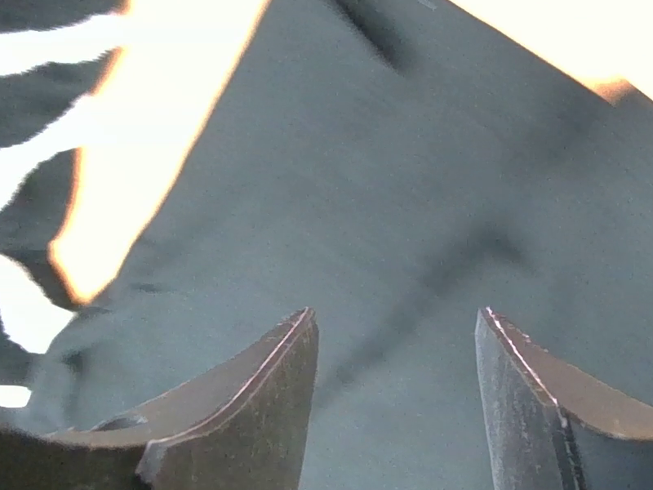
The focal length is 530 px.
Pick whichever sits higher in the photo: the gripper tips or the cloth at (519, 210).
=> the cloth at (519, 210)
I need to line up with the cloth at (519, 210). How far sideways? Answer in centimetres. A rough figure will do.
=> 5 centimetres to the right
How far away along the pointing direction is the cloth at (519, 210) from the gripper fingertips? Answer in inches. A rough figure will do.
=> roughly 3 inches
